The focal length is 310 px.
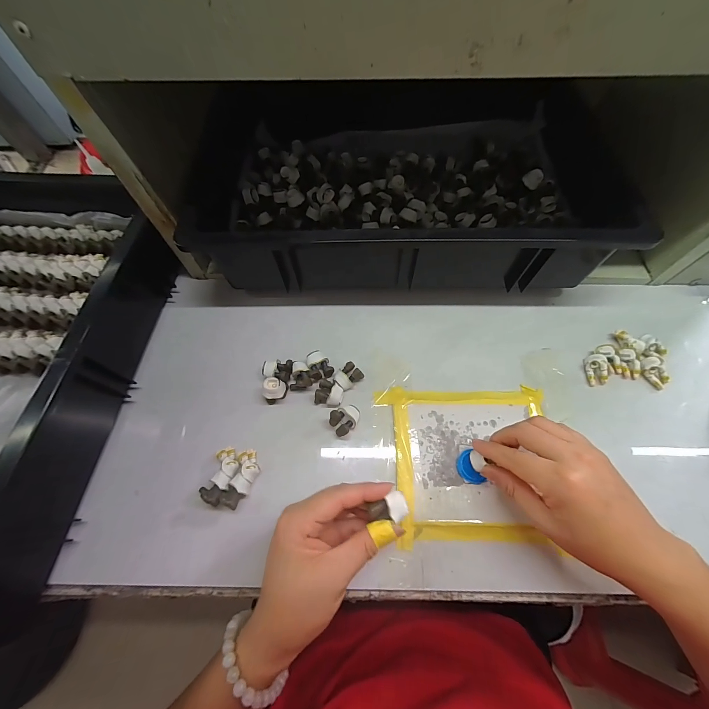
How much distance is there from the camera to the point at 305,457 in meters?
0.296

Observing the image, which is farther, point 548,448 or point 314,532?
point 548,448

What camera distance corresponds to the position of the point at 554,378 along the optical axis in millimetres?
329

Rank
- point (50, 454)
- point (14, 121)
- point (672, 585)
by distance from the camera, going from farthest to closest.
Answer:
point (14, 121) → point (50, 454) → point (672, 585)

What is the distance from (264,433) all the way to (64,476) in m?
0.163

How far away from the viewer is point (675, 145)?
1.096 feet

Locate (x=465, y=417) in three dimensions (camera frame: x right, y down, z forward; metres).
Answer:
(0.112, 0.064, 0.312)

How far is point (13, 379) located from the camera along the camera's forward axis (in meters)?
0.303

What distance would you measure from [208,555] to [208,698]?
0.094 metres

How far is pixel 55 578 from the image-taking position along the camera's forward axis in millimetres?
262

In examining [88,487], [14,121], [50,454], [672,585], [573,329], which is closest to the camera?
[672,585]

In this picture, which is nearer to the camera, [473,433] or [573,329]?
[473,433]

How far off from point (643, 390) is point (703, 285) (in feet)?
0.589

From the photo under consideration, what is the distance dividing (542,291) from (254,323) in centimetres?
36.3

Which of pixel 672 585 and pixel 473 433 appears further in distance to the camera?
pixel 473 433

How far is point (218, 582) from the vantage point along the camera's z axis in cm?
26.4

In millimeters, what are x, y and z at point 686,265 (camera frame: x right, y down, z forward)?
(374, -100, 347)

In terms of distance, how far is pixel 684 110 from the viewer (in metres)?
0.319

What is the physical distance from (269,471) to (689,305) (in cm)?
51.3

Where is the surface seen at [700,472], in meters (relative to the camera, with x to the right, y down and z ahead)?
(0.323, 0.110, 0.287)

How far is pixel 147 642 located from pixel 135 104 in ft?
4.973

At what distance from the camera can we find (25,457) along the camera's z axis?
21.9 centimetres

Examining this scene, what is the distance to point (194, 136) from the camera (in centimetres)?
33.5
